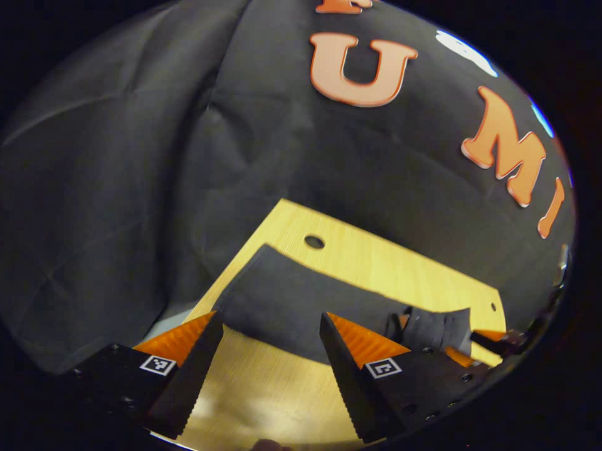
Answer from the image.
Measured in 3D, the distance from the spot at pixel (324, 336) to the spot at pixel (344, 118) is five hundred sixty-one millimetres.
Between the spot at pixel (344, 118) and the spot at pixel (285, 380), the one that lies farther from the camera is the spot at pixel (344, 118).
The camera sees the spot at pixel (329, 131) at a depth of five hundred twelve millimetres.
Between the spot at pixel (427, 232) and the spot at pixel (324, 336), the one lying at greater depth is the spot at pixel (427, 232).
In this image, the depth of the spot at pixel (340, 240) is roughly five hundred eighty-seven millimetres.
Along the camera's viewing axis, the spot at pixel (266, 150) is five hundred eighty-four millimetres out.
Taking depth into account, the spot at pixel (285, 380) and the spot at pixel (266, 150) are six hundred sixty-seven millimetres apart.
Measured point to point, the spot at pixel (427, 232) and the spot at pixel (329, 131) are four hundred eighty millimetres apart.
